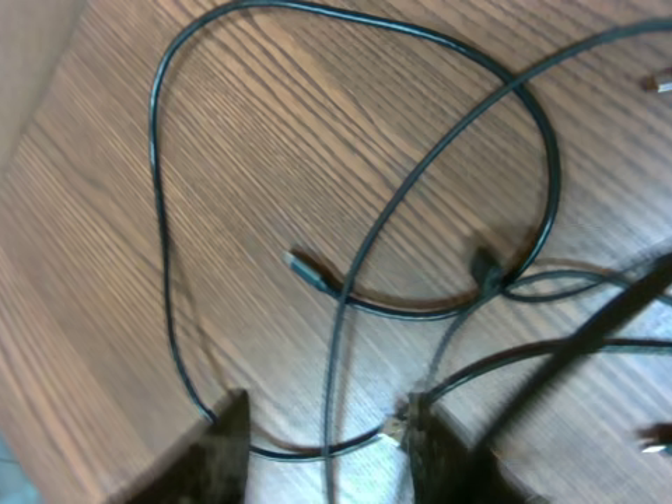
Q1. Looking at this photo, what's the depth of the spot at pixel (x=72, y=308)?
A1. 354 mm.

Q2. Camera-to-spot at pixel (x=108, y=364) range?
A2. 342 mm.

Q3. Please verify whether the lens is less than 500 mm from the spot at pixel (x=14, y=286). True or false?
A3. True.

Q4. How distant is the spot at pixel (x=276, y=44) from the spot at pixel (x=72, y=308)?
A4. 256 mm.

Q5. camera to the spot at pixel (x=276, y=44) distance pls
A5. 259 mm.

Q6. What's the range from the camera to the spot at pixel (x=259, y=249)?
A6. 276 mm.

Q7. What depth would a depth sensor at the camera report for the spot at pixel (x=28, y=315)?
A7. 378 mm.

